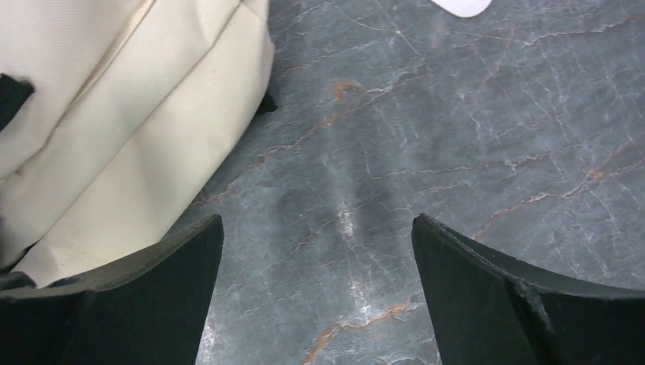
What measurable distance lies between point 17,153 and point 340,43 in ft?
0.612

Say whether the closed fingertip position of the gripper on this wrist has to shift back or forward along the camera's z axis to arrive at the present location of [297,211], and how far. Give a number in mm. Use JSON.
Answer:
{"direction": "forward", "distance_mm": 63}

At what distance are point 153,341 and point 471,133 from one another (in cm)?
20.9

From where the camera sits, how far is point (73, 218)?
0.178 meters

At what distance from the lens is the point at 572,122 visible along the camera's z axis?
0.221 meters

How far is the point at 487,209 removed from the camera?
217mm

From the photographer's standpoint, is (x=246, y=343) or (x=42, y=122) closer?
(x=42, y=122)

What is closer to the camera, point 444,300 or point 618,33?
point 444,300

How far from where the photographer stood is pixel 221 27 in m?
0.173

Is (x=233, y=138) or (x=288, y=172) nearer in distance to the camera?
(x=233, y=138)

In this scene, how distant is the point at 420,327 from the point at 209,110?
0.186 metres

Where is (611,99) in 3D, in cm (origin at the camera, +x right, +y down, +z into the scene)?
(19.8, -5.8, 22.2)

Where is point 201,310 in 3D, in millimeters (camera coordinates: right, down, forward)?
(-44, 47, 120)

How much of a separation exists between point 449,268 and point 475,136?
0.460 ft

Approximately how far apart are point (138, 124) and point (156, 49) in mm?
40

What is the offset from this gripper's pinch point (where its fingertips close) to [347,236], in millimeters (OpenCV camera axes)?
(19, 18, 64)

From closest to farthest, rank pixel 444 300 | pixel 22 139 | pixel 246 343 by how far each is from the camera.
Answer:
pixel 444 300 < pixel 22 139 < pixel 246 343

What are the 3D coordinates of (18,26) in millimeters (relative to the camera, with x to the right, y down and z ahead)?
(-133, -69, 144)

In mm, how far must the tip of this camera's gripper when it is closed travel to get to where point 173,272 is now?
68

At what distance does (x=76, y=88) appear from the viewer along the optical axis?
0.159 m

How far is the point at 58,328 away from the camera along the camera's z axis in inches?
2.20

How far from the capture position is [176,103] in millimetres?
175

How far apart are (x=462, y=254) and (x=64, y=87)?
0.616ft

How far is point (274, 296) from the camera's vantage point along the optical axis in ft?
0.690

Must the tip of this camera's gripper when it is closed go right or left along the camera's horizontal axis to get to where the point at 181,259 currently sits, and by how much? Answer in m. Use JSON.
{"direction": "left", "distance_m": 0.042}

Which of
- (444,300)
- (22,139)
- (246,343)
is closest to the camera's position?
(444,300)

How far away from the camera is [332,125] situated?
0.215 m
